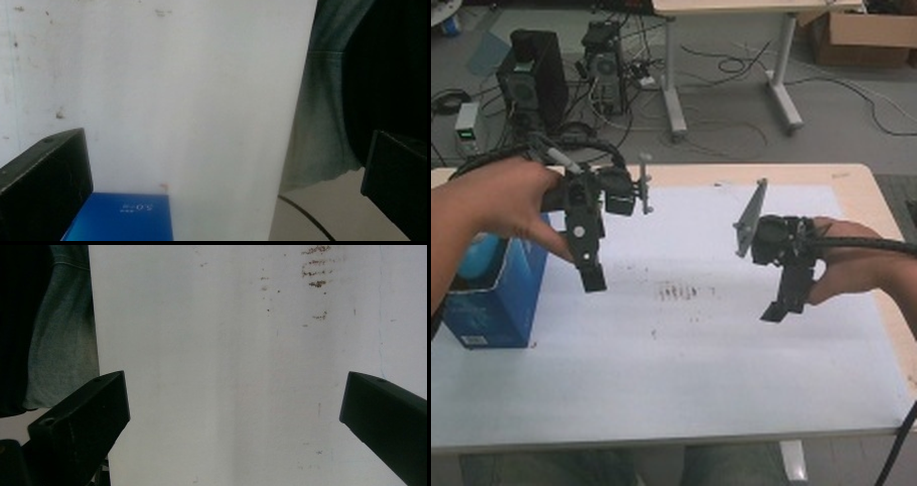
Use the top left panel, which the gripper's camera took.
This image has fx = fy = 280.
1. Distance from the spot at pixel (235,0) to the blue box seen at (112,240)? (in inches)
10.1
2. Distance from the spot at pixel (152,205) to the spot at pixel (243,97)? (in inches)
6.1
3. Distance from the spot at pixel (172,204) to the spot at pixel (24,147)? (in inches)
6.7
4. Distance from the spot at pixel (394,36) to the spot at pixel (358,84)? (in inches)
2.9
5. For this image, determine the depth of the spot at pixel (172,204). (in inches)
12.8
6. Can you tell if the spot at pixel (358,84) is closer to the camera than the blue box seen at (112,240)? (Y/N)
N
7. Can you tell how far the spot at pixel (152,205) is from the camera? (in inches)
11.5
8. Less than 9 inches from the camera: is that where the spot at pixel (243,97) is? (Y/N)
N
